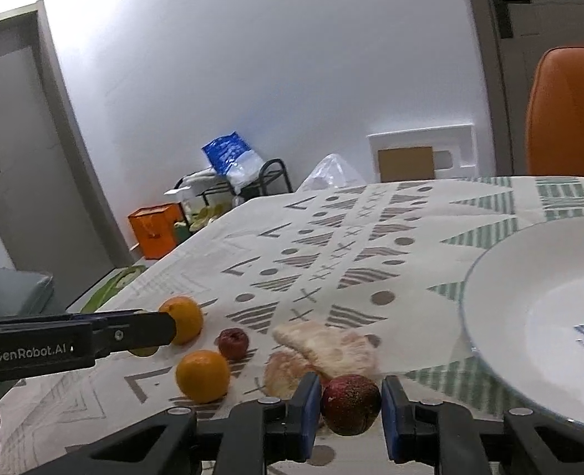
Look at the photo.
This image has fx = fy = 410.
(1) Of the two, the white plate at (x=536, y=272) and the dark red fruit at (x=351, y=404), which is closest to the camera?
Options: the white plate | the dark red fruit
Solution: the dark red fruit
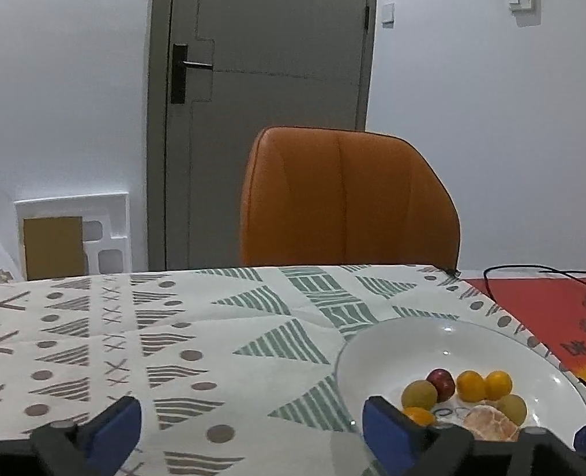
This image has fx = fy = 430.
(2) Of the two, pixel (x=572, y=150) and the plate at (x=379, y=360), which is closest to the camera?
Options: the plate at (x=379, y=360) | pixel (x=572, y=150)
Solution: the plate at (x=379, y=360)
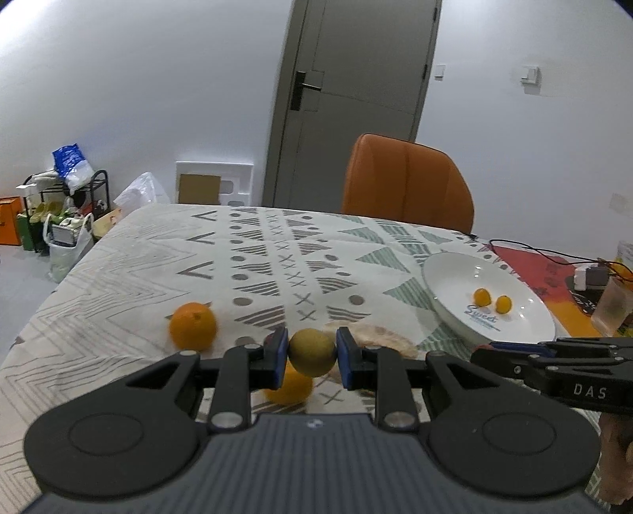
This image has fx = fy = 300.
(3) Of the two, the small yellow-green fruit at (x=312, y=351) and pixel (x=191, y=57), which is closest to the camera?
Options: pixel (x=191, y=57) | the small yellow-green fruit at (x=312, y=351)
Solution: the small yellow-green fruit at (x=312, y=351)
